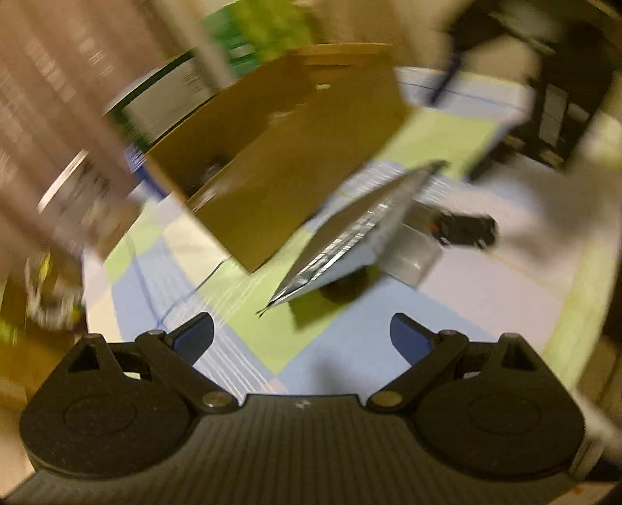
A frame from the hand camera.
Operator: Depth estimate for the spot at pixel (x=343, y=258), please.
Robot: Approx. 8.5 inches.
Operator: Can you measure the spot at pixel (x=323, y=65) to the spot at pixel (x=538, y=334)?
Robot: Approx. 18.9 inches.
Operator: The spot at pixel (x=343, y=258) to the spot at pixel (x=320, y=143), how far?
Robot: Approx. 6.0 inches.
